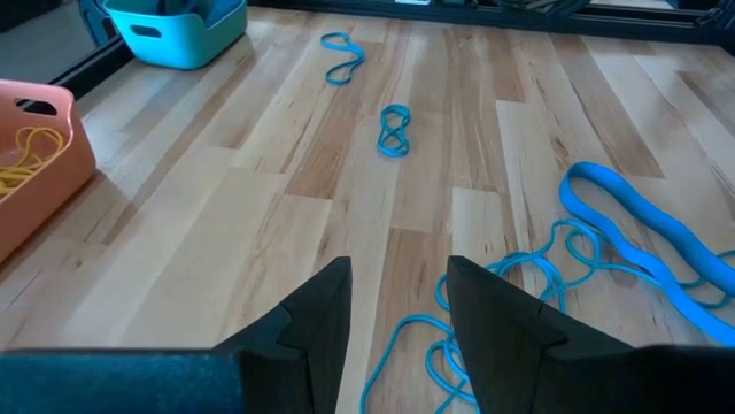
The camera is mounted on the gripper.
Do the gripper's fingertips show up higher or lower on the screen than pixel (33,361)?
higher

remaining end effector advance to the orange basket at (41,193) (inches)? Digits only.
5.1

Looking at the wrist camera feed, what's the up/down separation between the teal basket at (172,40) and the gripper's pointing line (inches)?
3.5 up

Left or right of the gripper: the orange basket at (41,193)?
left

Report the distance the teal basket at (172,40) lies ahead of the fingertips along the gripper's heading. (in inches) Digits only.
12.3

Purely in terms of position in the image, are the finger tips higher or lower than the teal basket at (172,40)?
lower

